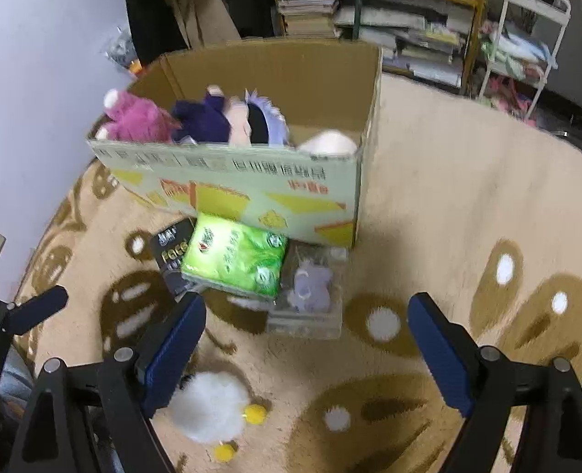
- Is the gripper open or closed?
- The gripper is open.
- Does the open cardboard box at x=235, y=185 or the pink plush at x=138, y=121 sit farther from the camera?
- The pink plush, by depth.
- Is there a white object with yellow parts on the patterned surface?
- Yes, there is.
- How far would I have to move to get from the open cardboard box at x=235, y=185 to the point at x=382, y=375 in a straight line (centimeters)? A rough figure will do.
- About 18 cm.
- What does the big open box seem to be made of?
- Cardboard
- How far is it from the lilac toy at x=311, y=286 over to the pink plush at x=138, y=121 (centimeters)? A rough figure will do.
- ~21 cm
